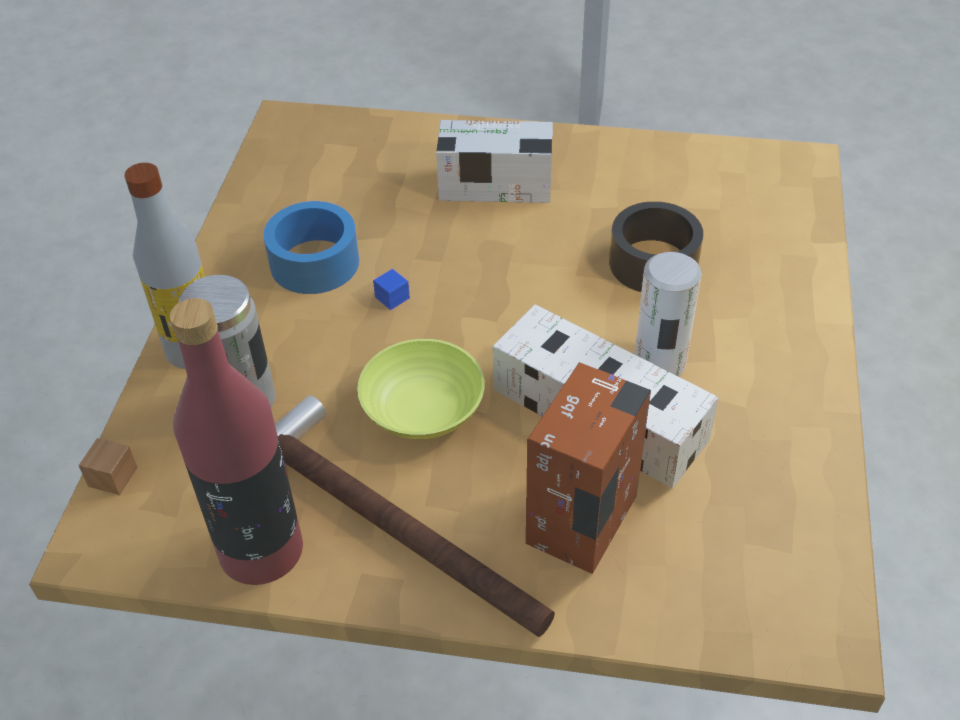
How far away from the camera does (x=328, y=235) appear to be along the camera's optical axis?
1.297 m

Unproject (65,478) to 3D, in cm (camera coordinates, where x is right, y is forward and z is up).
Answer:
(-81.0, 223.4, -23.1)

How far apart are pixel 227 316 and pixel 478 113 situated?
82.51 inches

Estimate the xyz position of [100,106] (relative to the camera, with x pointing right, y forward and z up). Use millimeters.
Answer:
(-1018, 3067, 680)

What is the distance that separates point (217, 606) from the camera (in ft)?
3.247

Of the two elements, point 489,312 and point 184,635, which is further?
point 184,635

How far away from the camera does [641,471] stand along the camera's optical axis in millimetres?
1076

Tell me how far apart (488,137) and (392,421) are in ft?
1.254

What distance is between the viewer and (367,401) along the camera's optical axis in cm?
111.4

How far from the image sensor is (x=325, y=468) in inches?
41.56

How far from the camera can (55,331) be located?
250.4 cm

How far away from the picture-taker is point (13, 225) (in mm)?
2746

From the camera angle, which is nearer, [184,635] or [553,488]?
[553,488]

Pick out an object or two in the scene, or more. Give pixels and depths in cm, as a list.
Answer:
- cube (108, 466): 105.2 cm

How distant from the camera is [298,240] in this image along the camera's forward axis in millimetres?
1298

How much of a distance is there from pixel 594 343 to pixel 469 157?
0.316 metres

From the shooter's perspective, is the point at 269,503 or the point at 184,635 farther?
the point at 184,635

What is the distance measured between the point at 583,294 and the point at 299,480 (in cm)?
37.3
